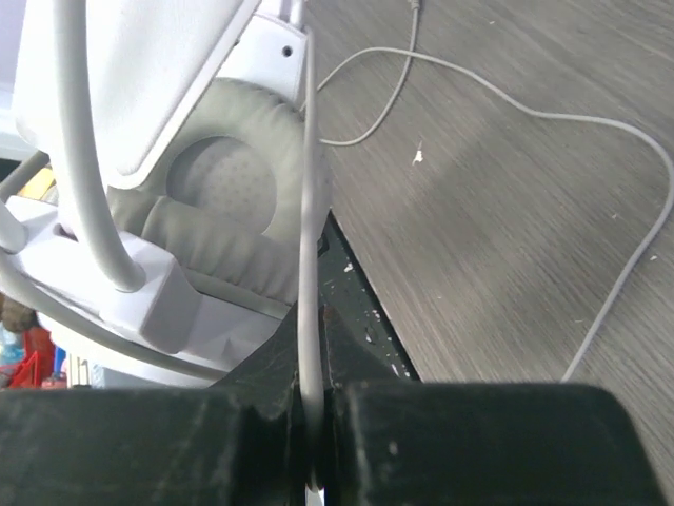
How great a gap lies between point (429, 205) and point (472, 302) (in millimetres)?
93

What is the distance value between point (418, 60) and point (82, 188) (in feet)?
1.340

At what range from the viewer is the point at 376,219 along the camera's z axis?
1.377 feet

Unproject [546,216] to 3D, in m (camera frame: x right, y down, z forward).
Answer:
(0.146, -0.025, 0.322)

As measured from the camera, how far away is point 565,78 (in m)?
0.338

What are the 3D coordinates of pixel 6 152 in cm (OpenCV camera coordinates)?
(-26.4, -8.0, 35.4)

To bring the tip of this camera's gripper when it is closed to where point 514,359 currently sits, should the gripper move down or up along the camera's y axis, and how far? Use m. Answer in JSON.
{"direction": "down", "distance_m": 0.053}

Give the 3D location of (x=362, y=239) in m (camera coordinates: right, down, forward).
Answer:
(0.024, -0.012, 0.425)

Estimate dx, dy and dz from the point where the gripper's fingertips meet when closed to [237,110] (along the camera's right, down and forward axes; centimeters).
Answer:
(-3.6, -8.2, 4.8)

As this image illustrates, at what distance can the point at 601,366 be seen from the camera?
10.90 inches

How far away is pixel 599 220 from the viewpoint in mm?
299

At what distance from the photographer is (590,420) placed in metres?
0.033

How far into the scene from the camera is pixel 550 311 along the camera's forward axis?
0.998 feet

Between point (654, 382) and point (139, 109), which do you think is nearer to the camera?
point (139, 109)

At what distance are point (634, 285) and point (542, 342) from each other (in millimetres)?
64

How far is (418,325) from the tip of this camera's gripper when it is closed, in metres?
0.230

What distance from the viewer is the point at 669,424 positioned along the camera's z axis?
0.820ft

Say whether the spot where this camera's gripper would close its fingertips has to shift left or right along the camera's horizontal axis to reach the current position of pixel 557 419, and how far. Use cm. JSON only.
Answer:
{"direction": "right", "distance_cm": 2.3}

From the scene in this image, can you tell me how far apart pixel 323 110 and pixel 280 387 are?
468 millimetres

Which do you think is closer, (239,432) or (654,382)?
(239,432)

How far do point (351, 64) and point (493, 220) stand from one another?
0.846ft

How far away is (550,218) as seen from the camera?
320 millimetres

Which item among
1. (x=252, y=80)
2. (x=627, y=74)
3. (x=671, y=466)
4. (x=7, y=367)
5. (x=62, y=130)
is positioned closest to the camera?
(x=62, y=130)

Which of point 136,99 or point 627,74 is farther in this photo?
point 627,74

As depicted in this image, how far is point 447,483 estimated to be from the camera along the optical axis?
0.030 metres

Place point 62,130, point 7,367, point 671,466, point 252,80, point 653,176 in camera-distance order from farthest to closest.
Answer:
point 7,367 > point 653,176 > point 671,466 > point 252,80 > point 62,130

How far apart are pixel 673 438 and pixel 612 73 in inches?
9.22
